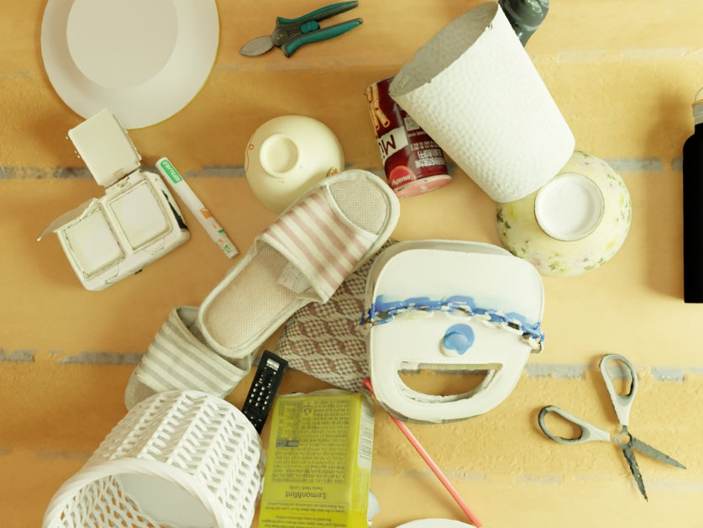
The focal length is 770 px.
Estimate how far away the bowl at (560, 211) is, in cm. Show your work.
Edges: (509, 251), (621, 176)
Physical size ~ 14.4 cm
Size in the image = sqrt((621 - 509)**2 + (251 - 176)**2) = 135 px
Distance from the camera = focal length * physical size / size in the image = 770 * 14.4 / 135 = 82.1 cm
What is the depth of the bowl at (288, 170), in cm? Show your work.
Edges: (249, 185), (331, 130)
Physical size ~ 11.1 cm
Size in the image = sqrt((331 - 249)**2 + (185 - 130)**2) = 99 px
Distance from the camera = focal length * physical size / size in the image = 770 * 11.1 / 99 = 86.3 cm
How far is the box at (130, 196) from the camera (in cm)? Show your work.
Edges: (68, 131), (163, 256)
Physical size ~ 18.1 cm
Size in the image = sqrt((163 - 68)**2 + (256 - 131)**2) = 157 px
Distance from the camera = focal length * physical size / size in the image = 770 * 18.1 / 157 = 88.8 cm
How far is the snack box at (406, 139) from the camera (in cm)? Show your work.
Edges: (388, 77), (422, 194)
Physical size ~ 13.3 cm
Size in the image = sqrt((422 - 388)**2 + (194 - 77)**2) = 122 px
Distance from the camera = focal length * physical size / size in the image = 770 * 13.3 / 122 = 83.9 cm
